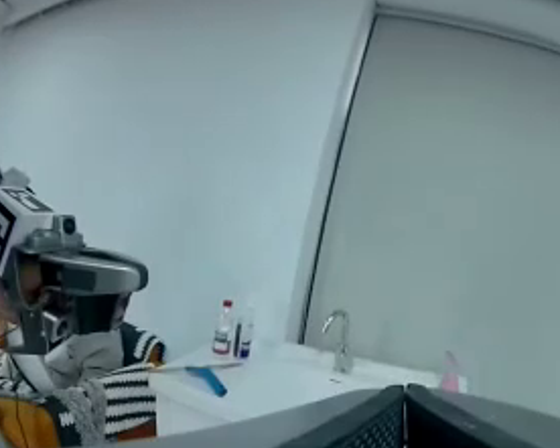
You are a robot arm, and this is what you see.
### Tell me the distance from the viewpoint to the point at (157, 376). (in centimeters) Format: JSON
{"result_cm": 92.1}

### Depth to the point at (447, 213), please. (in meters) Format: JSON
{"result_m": 1.200}

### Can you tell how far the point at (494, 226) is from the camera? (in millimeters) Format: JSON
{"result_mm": 1111}

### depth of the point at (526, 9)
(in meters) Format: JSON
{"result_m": 0.956}

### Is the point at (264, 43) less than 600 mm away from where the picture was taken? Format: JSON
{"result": false}

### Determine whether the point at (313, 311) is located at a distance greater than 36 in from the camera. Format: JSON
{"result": true}

